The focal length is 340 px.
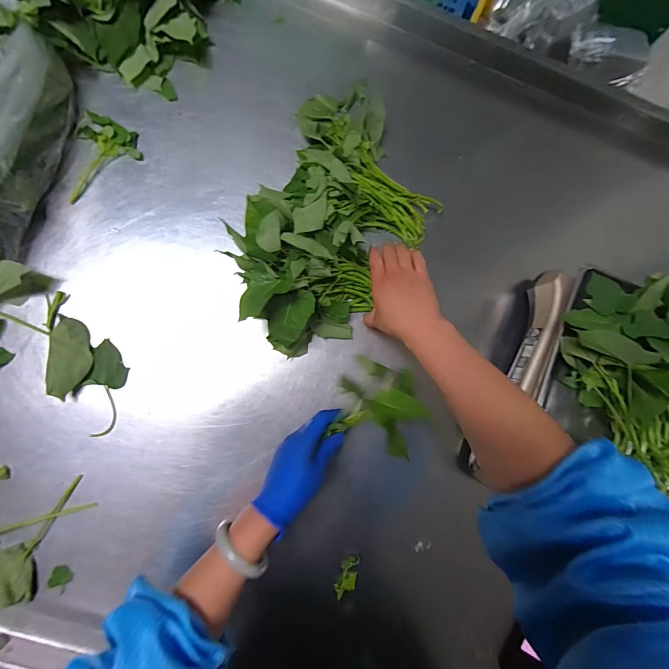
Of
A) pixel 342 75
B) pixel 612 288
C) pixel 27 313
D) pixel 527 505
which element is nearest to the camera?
pixel 527 505

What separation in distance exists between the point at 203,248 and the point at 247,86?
0.271 metres

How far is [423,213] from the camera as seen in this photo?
0.553 metres

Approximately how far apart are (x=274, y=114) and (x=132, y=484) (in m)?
0.603

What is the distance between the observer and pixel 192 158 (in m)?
0.520

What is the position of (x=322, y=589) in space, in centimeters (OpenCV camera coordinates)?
(-1.7, 37.0, 48.8)

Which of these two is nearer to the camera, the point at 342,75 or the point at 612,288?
the point at 612,288

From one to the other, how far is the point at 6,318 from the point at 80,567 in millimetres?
357

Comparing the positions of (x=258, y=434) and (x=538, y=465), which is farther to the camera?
(x=258, y=434)

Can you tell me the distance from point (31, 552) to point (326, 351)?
475 mm

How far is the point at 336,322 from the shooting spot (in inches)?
19.78

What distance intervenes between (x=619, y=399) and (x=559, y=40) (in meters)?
1.266

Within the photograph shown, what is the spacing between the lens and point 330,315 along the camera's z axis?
19.74 inches

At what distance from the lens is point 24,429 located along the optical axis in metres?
0.466

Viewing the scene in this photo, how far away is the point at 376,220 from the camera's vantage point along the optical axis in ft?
1.765

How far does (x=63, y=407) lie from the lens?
1.542 feet

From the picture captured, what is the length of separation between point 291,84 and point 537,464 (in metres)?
0.631

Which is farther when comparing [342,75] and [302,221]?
[342,75]

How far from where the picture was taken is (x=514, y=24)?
1.063m

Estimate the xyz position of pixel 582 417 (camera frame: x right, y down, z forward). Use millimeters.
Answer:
(330, 110, 448)

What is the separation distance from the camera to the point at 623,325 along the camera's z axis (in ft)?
1.314

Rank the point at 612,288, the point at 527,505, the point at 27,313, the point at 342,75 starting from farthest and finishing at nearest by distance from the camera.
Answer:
the point at 342,75, the point at 27,313, the point at 612,288, the point at 527,505

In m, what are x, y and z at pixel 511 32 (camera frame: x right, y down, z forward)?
(0.566, -0.963, 1.074)
